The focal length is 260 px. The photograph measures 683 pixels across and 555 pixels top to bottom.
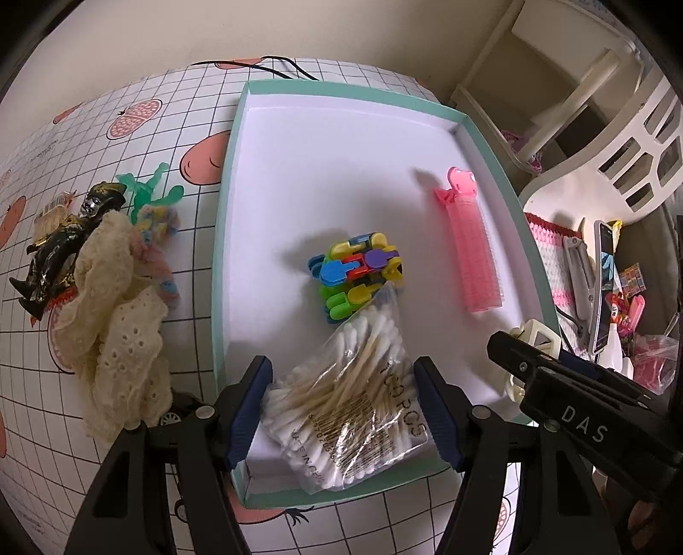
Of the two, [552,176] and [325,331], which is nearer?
[325,331]

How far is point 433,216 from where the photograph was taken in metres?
0.187

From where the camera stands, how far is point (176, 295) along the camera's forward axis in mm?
116

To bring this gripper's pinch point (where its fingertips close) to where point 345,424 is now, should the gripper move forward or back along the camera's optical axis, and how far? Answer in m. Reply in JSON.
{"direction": "back", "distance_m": 0.039}

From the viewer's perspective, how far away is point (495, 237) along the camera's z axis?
0.201 metres

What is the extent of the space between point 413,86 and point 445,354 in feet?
1.184

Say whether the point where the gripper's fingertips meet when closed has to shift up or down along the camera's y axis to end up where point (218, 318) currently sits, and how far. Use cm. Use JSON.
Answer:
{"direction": "up", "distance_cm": 2.3}

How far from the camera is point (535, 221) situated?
0.743 feet

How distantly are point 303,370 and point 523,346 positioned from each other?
0.384 feet

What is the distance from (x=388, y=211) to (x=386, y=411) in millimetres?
135

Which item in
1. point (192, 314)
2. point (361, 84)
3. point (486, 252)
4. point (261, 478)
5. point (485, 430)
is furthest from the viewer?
point (361, 84)

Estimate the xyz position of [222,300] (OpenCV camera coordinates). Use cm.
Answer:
(-5.8, 0.3, 12.1)

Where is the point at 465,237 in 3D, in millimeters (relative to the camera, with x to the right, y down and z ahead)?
(87, -39, 164)

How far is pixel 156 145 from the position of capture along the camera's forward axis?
0.158 m

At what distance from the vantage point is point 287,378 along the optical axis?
0.332ft

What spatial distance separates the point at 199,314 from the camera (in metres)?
0.131

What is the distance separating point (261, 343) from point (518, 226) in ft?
0.730

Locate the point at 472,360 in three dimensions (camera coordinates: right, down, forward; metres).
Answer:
(0.090, 0.045, 0.158)

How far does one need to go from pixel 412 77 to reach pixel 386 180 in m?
0.282

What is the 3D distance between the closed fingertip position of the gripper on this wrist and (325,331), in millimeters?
20

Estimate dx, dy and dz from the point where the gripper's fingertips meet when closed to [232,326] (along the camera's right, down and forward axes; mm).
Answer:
(-58, -17, 1)

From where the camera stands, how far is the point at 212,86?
0.644ft

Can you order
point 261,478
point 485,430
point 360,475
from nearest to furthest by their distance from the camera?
point 485,430, point 360,475, point 261,478

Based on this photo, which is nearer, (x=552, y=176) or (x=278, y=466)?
(x=278, y=466)

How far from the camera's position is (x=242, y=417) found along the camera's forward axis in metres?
0.075

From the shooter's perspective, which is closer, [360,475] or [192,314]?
[360,475]
